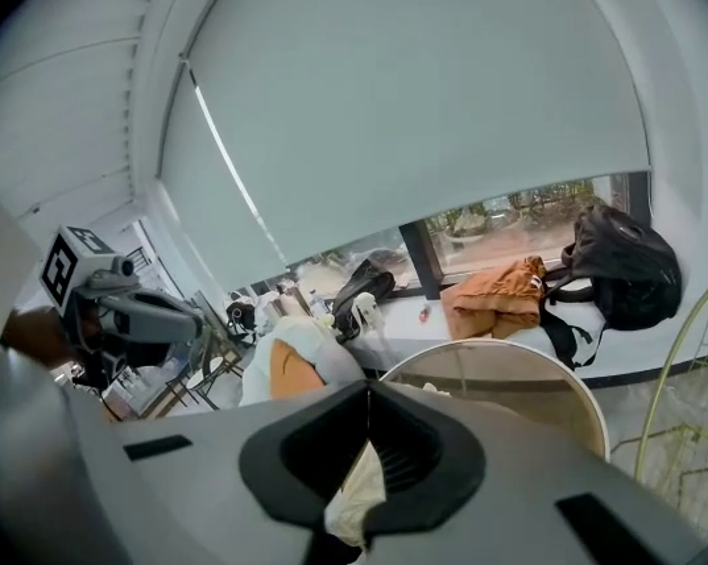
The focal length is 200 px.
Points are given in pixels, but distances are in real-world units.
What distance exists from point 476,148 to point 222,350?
2140mm

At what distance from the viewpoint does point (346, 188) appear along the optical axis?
2.543 feet

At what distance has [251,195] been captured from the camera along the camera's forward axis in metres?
1.098

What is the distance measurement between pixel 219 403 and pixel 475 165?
260.0 centimetres

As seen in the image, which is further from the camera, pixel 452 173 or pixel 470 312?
pixel 470 312

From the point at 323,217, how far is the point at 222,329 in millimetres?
2399

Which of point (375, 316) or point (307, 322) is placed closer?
point (375, 316)

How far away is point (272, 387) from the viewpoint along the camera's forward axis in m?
0.995

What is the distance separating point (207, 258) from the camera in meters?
2.110

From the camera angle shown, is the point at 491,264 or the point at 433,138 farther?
the point at 491,264

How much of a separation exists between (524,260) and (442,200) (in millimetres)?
386

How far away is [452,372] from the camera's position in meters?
0.607

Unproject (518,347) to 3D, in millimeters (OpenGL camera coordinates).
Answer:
(444, -176, -426)

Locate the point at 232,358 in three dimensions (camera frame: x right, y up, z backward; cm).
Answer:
(-153.1, -94.4, -224.1)

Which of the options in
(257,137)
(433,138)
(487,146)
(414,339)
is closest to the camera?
(487,146)

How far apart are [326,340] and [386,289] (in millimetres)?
390

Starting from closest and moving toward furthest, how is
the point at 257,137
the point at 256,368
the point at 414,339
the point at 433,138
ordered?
the point at 433,138, the point at 414,339, the point at 257,137, the point at 256,368

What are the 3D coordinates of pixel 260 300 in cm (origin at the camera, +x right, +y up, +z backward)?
(-75.7, -14.6, -155.2)

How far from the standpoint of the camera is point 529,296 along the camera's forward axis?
0.484 metres

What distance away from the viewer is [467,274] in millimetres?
836

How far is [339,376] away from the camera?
816mm

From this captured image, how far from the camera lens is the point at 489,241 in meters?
0.826

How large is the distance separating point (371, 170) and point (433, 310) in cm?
63.4
